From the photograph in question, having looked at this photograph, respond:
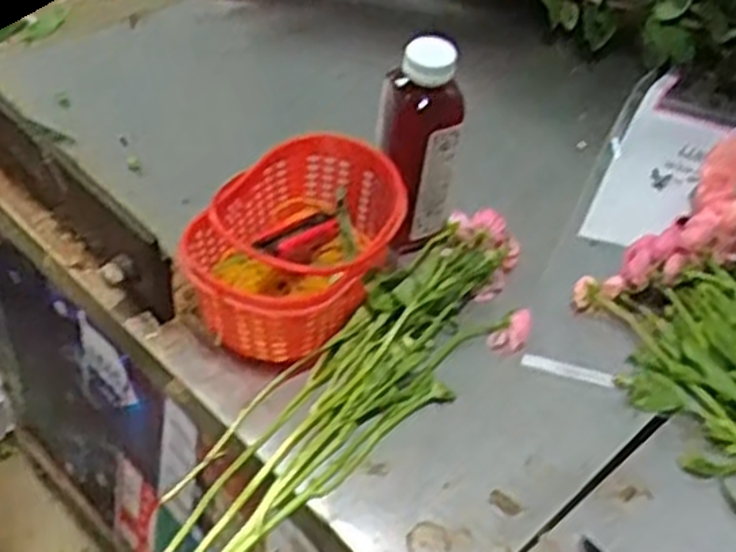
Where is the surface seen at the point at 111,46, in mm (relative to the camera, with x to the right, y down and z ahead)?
(-295, -264, 1122)

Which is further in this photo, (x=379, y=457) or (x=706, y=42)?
(x=706, y=42)

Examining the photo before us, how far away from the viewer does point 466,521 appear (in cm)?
72.5

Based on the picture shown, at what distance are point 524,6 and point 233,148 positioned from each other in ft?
1.370

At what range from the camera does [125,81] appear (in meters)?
1.098

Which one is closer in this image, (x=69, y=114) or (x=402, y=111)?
(x=402, y=111)

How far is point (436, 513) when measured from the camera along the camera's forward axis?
0.726m

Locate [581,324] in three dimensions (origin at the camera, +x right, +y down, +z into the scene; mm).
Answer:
(193, 43, 881)

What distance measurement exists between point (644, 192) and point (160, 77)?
0.557 meters

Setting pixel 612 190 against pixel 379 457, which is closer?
pixel 379 457

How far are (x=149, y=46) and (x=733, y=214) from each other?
670mm

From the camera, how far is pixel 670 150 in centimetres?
107.3

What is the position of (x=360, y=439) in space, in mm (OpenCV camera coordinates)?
(-6, 127, 760)

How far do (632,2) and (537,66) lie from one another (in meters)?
0.135

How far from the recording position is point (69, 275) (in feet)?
2.846

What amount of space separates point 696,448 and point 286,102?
0.578 metres

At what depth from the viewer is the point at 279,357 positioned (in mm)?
790

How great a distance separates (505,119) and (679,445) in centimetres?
49.8

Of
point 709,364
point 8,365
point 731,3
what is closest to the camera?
point 709,364

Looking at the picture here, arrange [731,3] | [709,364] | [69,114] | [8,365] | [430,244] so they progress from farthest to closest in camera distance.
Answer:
1. [8,365]
2. [731,3]
3. [69,114]
4. [430,244]
5. [709,364]

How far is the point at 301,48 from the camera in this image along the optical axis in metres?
1.142

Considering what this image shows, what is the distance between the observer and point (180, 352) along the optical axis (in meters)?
0.820

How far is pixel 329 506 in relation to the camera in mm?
730
